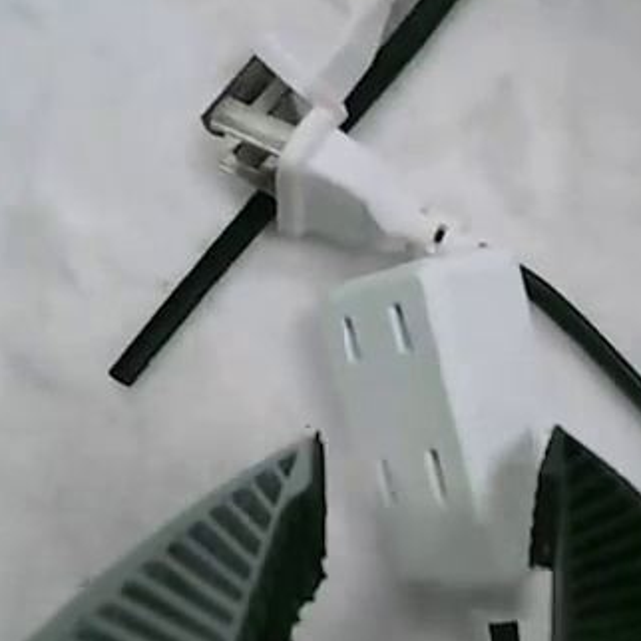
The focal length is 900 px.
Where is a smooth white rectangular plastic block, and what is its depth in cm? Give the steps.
Location: (430, 341)
Opposite edges: (416, 261), (471, 591)
Apparent size = √((471 − 416)² + (591 − 261)²) = 335 px
True size ≈ 5.2 cm
Distance from the camera = focal length × true size ÷ apparent size = 900 × 5.2 ÷ 335 = 14.0 cm
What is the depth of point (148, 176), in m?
0.183
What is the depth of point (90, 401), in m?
0.186
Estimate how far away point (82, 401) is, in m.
0.187
